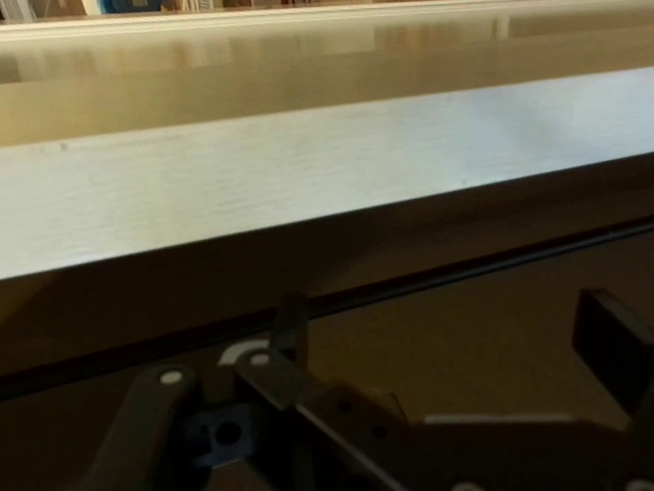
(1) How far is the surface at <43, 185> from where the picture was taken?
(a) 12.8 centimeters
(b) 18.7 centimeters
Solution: (a)
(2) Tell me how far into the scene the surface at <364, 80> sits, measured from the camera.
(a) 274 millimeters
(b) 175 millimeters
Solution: (b)
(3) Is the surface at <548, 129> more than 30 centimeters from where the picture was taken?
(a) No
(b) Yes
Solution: (a)
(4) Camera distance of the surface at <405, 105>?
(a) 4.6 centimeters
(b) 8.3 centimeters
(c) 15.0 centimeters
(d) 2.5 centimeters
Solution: (c)
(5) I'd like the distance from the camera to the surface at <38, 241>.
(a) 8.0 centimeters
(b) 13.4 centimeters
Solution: (b)
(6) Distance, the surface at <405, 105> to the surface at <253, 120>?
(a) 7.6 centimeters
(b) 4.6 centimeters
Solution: (b)
